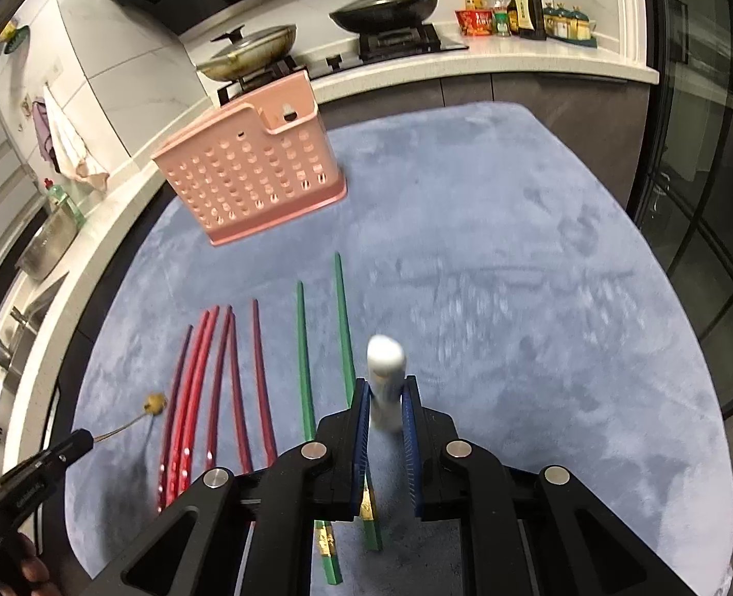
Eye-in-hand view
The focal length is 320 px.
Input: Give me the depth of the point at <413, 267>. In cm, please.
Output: Somewhere near 25.8 cm.
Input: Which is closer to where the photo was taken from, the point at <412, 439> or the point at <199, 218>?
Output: The closer one is the point at <412, 439>.
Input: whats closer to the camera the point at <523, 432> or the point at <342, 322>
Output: The point at <523, 432>, by the look of it.
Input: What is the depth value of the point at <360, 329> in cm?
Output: 23.6 cm or so.
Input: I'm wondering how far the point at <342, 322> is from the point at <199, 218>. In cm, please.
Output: Just about 23.9 cm.
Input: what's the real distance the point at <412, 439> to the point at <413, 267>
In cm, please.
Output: Roughly 19.1 cm.
